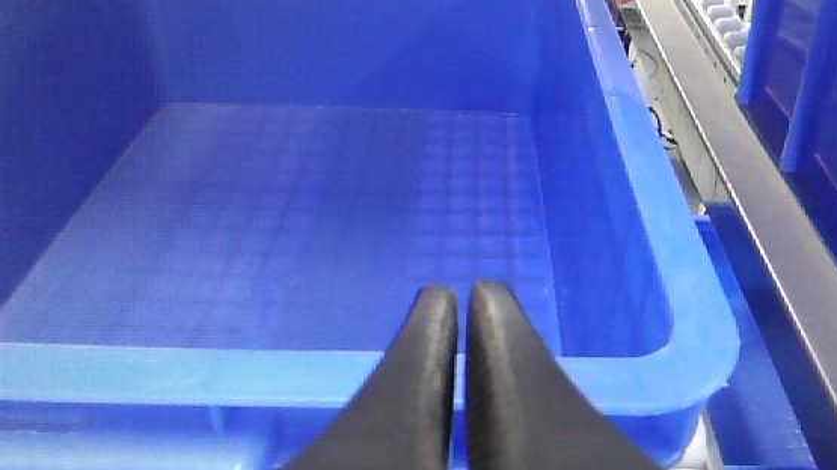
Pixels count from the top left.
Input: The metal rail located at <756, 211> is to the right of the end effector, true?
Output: yep
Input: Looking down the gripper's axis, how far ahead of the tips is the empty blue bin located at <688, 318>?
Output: The empty blue bin located at <688, 318> is 57mm ahead.
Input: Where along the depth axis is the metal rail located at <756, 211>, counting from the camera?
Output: 411mm.
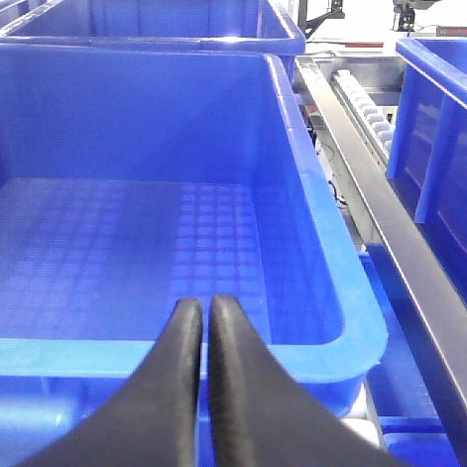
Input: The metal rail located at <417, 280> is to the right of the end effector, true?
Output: yep
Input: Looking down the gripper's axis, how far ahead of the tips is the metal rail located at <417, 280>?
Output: The metal rail located at <417, 280> is 226mm ahead.
